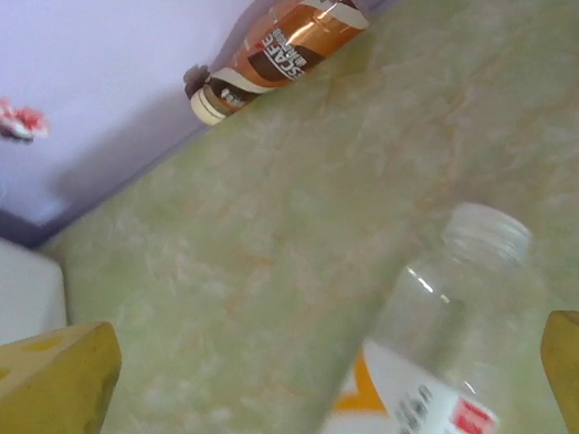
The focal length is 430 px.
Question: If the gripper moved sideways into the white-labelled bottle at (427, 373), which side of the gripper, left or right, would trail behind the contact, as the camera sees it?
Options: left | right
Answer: left

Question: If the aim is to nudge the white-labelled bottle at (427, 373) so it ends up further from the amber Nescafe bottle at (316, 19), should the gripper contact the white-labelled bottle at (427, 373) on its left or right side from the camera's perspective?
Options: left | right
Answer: left

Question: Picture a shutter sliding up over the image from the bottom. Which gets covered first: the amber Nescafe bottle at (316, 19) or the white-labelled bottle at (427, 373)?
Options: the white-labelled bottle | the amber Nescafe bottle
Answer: the white-labelled bottle

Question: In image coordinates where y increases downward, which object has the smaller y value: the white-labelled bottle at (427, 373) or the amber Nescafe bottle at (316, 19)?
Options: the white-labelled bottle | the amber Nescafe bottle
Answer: the amber Nescafe bottle

